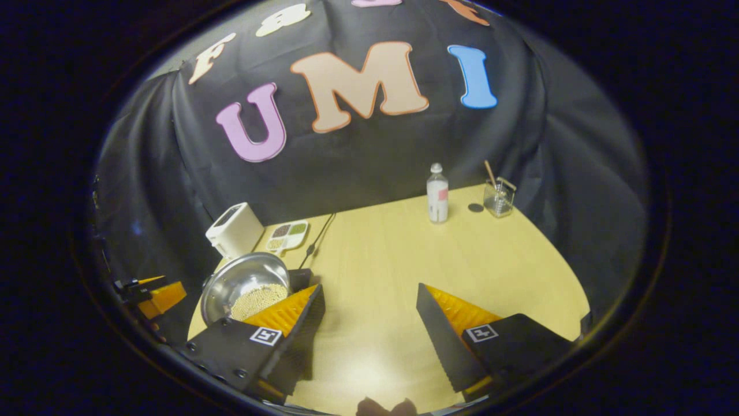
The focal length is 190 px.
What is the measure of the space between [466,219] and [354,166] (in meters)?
0.410

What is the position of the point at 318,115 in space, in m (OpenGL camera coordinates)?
(-0.157, 0.332, -0.477)

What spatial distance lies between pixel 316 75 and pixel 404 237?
618 millimetres

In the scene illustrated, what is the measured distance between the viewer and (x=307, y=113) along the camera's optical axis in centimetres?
46.9

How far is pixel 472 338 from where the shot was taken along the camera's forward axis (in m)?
0.060

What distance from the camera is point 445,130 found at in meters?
0.517

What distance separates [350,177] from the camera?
621mm

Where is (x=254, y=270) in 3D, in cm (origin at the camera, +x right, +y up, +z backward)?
(-29.8, -16.9, -39.0)

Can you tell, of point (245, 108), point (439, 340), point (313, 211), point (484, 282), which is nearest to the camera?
point (439, 340)

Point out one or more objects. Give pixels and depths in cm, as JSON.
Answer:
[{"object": "induction cooktop", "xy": [300, 278], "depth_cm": 39.7}, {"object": "pot", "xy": [246, 286], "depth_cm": 37.2}]

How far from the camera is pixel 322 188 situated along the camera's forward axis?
2.097 feet

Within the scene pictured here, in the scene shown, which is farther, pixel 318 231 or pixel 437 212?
pixel 318 231

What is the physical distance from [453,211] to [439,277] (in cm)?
27.9

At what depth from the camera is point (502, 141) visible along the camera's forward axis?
52.1 centimetres

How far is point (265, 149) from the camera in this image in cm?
52.0

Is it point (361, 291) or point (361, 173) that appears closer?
point (361, 291)

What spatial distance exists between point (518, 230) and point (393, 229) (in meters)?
0.397

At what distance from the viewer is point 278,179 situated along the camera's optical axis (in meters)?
0.597
